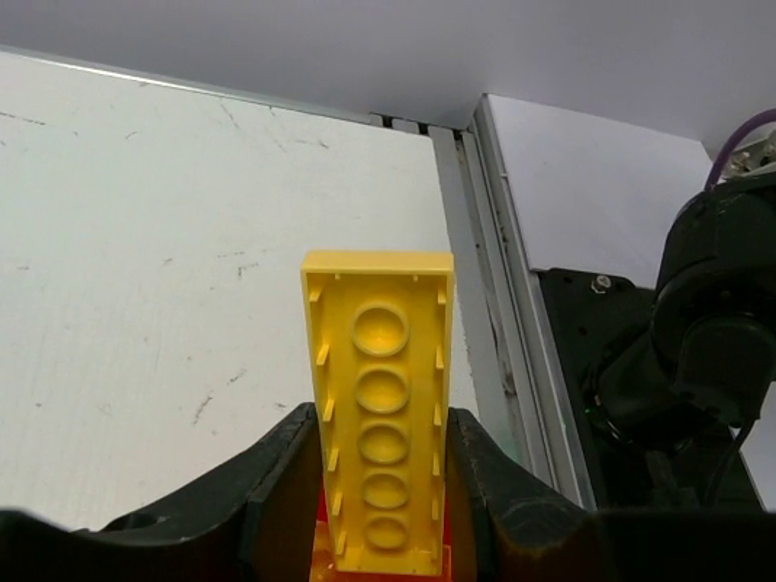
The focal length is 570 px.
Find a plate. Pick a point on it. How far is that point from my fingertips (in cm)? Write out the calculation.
Where the fingertips would meet: at (384, 418), depth ~ 14.9 cm
Plate: at (376, 421), depth ~ 14.1 cm
Ahead = object depth - fingertip depth = 14.1 - 14.9 = -0.8 cm
Right of the fingertips ~ -0.2 cm
Down from the fingertips ~ 0.0 cm
Distance = sqrt(ahead**2 + right**2 + down**2) = sqrt((-0.8)**2 + (-0.2)**2 + 0.0**2) = 0.8 cm
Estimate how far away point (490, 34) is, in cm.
43.3
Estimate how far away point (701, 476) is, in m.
0.321
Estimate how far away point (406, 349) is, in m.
0.135
